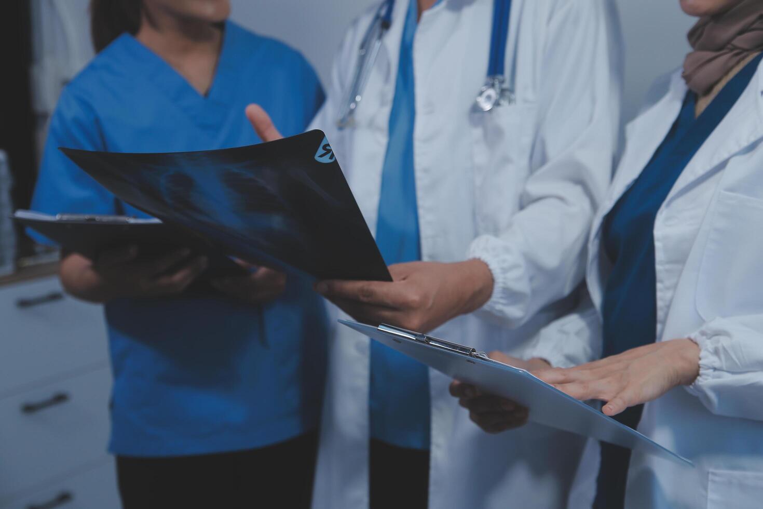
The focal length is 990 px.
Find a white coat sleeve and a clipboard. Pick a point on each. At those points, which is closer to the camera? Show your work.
White coat sleeve: at (570, 337), depth ~ 116.9 cm
Clipboard: at (513, 387), depth ~ 92.3 cm
Depths: 92.3 < 116.9
Closer: clipboard
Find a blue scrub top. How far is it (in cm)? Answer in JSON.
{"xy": [194, 333], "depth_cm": 134.3}
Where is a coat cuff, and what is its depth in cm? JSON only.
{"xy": [502, 277], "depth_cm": 109.6}
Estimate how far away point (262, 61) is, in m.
1.422
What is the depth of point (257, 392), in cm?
136.7
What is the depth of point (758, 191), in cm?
97.1
